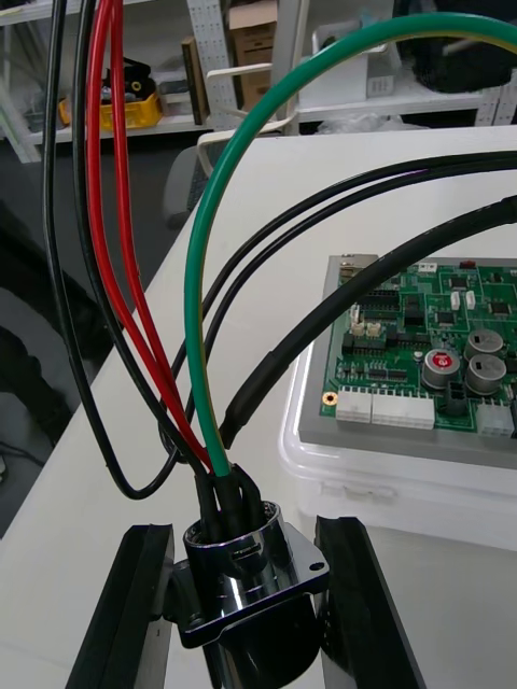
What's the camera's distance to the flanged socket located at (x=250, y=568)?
I'd estimate 8.6 cm.
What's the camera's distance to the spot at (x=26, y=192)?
I'd estimate 258.3 cm.
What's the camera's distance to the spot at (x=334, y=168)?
I'd estimate 74.1 cm.
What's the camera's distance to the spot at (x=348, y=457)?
I'd estimate 25.6 cm.
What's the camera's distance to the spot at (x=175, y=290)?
I'd estimate 57.6 cm.
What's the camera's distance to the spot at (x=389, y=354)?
I'd estimate 26.3 cm.
